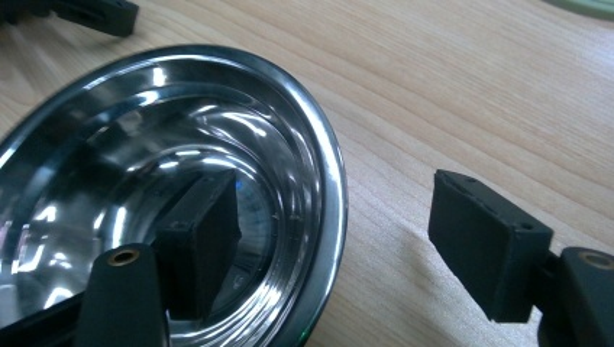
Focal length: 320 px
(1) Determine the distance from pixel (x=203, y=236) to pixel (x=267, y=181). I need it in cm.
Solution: 5.7 centimeters
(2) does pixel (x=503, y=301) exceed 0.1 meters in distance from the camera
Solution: No
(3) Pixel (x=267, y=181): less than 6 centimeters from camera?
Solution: No
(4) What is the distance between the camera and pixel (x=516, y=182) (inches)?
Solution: 5.1 inches
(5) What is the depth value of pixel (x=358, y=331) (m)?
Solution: 0.116 meters
